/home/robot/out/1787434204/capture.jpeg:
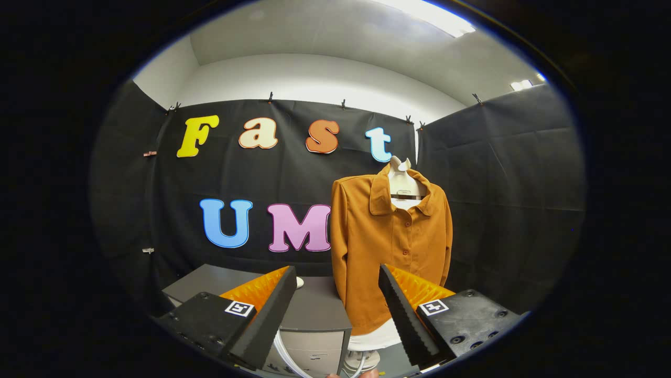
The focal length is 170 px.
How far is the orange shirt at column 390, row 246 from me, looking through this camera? approx. 46.6 cm
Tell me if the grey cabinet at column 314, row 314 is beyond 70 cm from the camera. no
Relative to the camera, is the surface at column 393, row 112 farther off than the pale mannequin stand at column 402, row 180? yes
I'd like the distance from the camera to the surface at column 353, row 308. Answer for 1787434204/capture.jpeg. approx. 40.1 cm
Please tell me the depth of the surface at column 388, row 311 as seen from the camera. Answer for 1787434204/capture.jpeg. approx. 41.7 cm
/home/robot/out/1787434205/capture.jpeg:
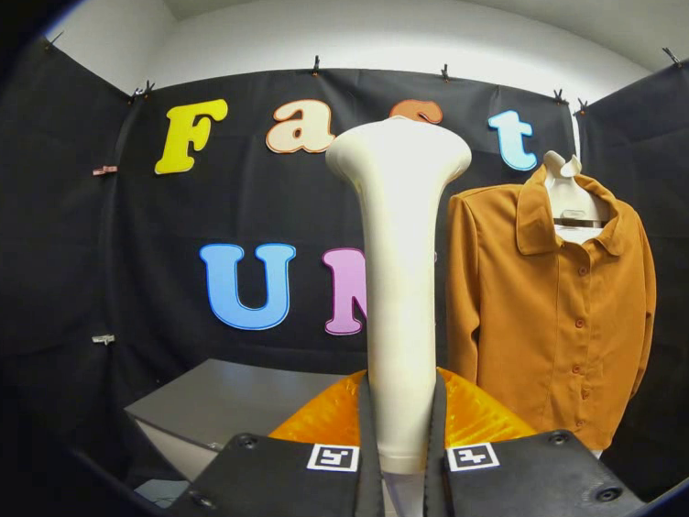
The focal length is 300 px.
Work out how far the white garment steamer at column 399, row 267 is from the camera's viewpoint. approx. 11.9 cm
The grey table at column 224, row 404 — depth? approx. 43.5 cm
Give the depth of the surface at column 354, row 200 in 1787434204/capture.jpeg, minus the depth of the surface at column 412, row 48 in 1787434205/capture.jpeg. -48.7 cm
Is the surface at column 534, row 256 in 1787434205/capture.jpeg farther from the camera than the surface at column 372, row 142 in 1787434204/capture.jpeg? no
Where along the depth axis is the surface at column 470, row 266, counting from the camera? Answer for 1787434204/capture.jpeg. approx. 64.9 cm
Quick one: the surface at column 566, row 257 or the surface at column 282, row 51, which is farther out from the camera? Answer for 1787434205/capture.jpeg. the surface at column 282, row 51
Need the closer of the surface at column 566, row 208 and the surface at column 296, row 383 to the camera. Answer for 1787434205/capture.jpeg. the surface at column 566, row 208
